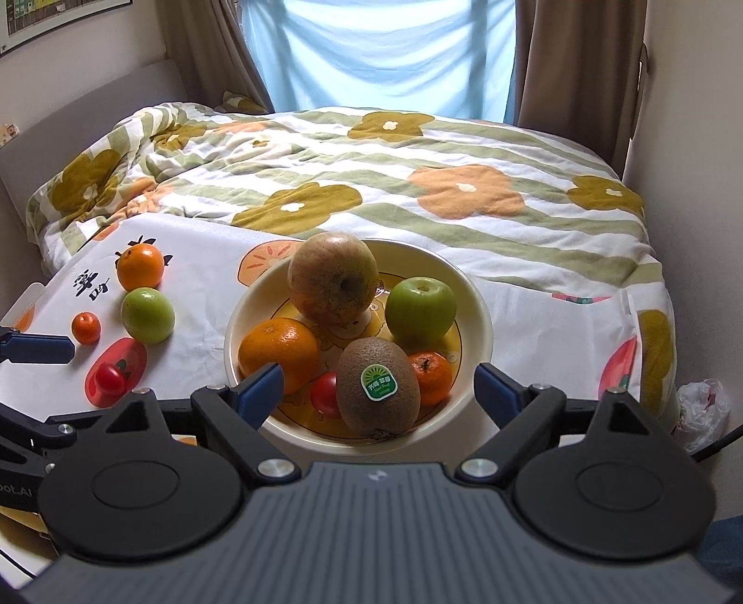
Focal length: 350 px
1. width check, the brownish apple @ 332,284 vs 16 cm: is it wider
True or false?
false
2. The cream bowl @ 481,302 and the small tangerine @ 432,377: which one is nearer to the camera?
Measured from the camera, the closer of the cream bowl @ 481,302 and the small tangerine @ 432,377 is the small tangerine.
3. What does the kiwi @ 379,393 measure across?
The width of the kiwi @ 379,393 is 4.9 cm.
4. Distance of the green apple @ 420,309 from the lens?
From the viewpoint of this photo, the green apple @ 420,309 is 24.2 cm away.
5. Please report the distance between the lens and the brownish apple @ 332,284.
The camera is separated from the brownish apple @ 332,284 by 24.9 cm.
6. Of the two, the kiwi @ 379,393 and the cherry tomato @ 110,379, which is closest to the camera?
The kiwi @ 379,393 and the cherry tomato @ 110,379 differ in depth, and the closer of them is the kiwi.
